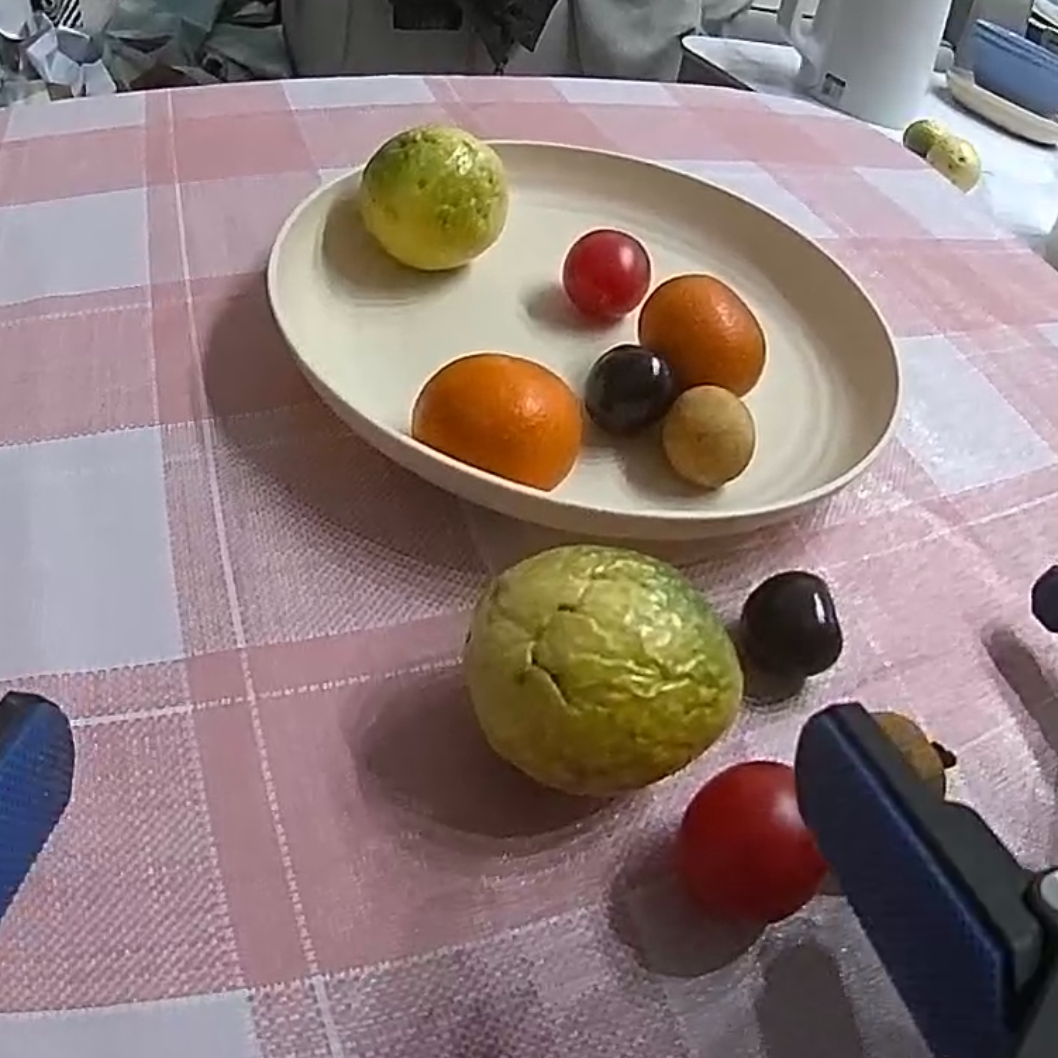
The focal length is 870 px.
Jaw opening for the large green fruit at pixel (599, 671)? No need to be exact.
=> About 5 centimetres
